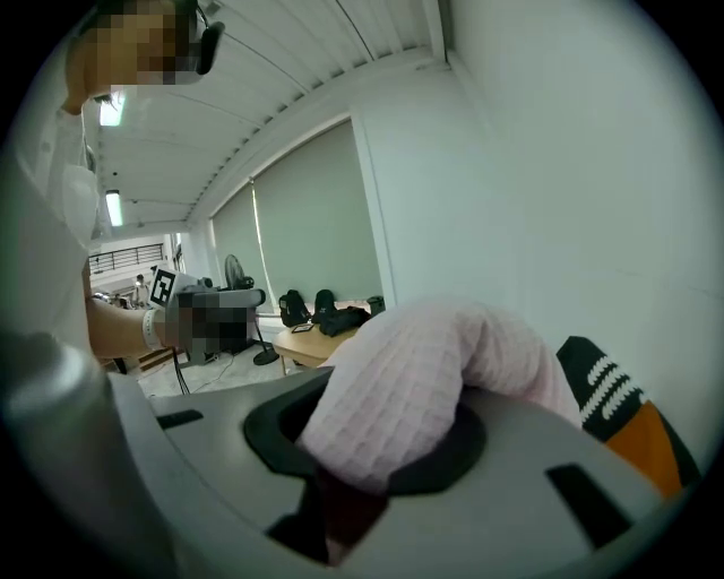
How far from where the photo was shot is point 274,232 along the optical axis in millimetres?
2095

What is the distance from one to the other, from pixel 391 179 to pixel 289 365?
223.9 cm

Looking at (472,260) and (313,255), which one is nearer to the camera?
(472,260)

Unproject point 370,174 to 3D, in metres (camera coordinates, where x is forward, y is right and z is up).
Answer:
(1.247, 0.045, 0.904)

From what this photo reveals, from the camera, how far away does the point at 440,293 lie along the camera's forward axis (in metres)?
1.24

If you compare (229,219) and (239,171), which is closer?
(239,171)

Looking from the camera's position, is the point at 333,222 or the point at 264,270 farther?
the point at 264,270

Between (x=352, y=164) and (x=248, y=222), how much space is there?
1912 millimetres

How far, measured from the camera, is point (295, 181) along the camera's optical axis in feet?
5.85

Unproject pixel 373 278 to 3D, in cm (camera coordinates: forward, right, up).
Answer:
(166.6, 8.7, 6.8)

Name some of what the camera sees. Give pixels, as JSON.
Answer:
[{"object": "cloth", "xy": [436, 373]}]

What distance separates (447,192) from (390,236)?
1.755 ft

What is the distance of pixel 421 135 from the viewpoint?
3.354 feet

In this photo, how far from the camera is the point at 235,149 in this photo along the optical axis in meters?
1.66

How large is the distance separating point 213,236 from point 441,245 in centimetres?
431.0

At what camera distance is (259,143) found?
1584 mm

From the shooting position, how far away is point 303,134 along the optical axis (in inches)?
59.75

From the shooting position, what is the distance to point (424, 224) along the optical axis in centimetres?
118.4
